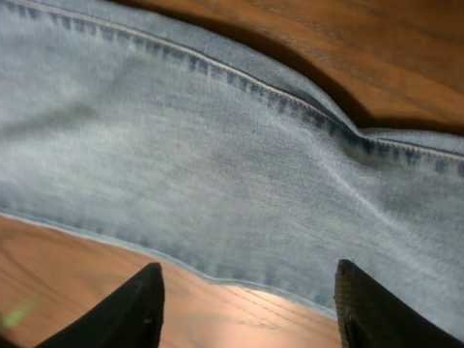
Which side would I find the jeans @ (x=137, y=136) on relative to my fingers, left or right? Left.
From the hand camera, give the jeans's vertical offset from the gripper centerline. Up: 0.1cm.
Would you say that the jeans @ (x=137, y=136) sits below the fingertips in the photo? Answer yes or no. No.
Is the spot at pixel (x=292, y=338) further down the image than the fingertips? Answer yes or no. Yes.
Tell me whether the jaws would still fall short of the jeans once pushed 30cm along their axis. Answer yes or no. No.
